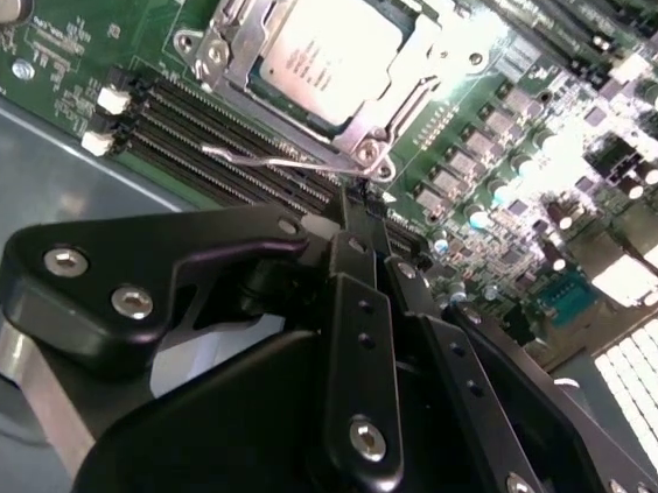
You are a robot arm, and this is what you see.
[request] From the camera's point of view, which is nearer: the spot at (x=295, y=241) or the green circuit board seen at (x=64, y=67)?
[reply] The spot at (x=295, y=241).
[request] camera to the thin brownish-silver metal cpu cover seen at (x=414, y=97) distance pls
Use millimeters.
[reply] 176 millimeters.
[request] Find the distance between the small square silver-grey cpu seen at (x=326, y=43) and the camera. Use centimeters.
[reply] 16.4 centimeters.
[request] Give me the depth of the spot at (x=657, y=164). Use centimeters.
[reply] 18.9 centimeters.
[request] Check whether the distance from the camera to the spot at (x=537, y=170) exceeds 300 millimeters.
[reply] No.
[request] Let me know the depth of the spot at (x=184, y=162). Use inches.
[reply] 7.8 inches.
